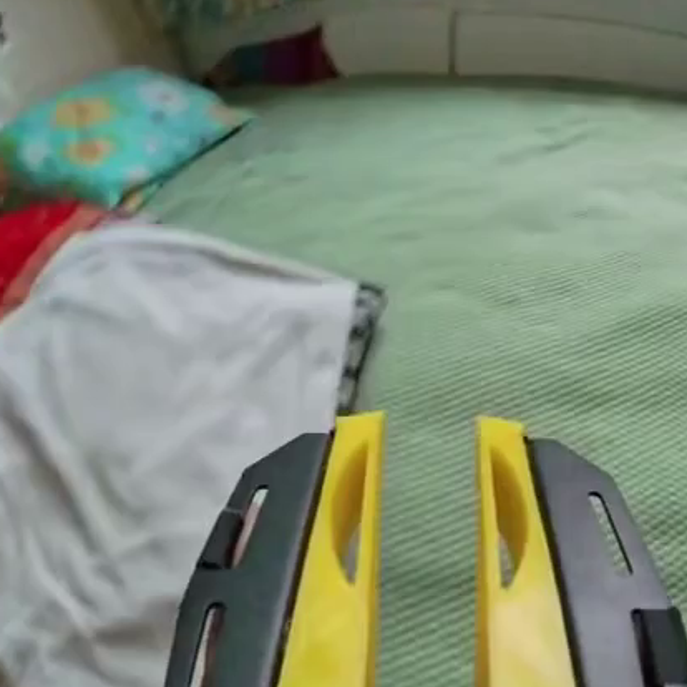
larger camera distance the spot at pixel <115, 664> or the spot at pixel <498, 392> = The spot at pixel <498, 392>.
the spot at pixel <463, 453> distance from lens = 22.0 centimeters.
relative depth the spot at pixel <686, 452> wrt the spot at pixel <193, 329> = -9.5 centimeters.
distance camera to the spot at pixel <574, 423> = 22.0 centimeters.
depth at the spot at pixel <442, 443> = 22.6 centimeters.
